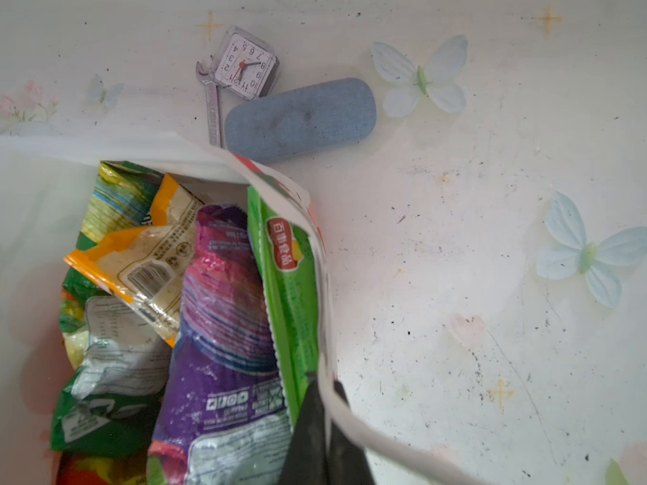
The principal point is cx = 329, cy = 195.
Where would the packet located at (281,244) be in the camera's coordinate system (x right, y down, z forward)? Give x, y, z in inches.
(-0.7, 0.4, 4.9)
